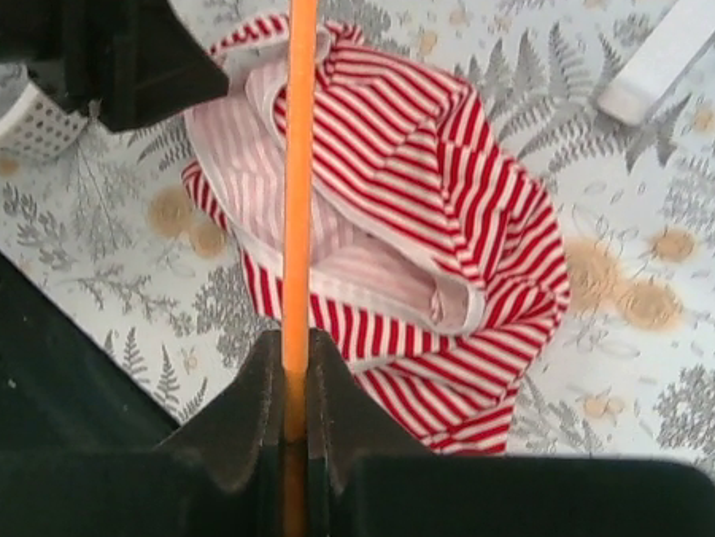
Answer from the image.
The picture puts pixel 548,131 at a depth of 16.3 inches.
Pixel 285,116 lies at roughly 15.4 inches from the camera.
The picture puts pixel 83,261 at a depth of 18.7 inches.
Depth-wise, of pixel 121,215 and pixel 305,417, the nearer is pixel 305,417.
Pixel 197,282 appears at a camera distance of 17.7 inches.
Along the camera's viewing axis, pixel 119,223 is 18.7 inches out.
